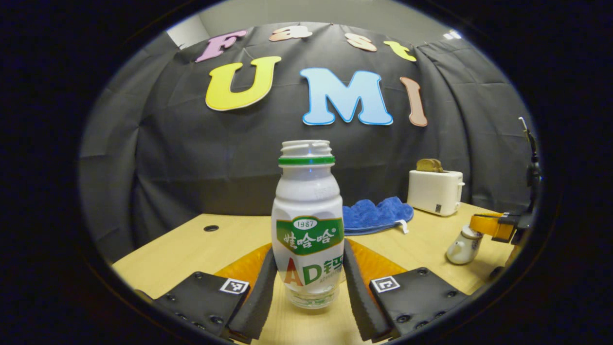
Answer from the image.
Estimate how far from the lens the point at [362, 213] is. 0.489 meters
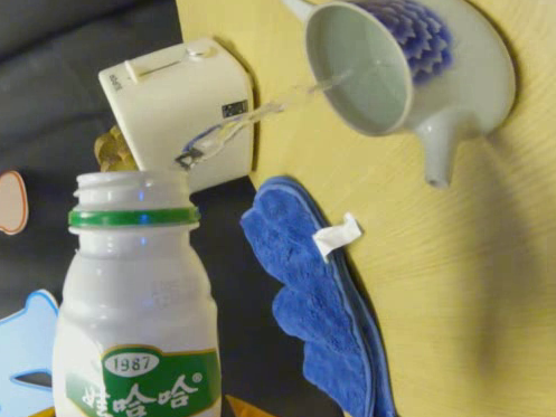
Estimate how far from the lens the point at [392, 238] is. 0.318 meters
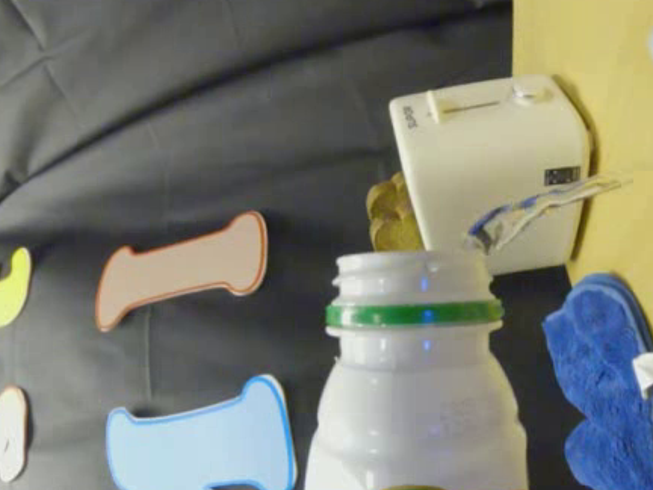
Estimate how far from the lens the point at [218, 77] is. 0.786 meters
